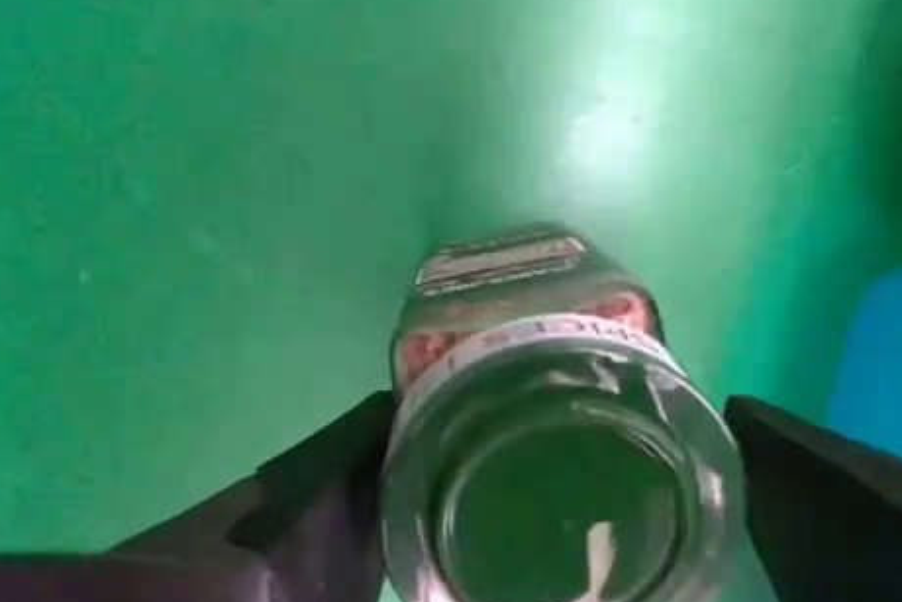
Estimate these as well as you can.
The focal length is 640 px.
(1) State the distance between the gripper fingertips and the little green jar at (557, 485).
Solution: ~33 millimeters
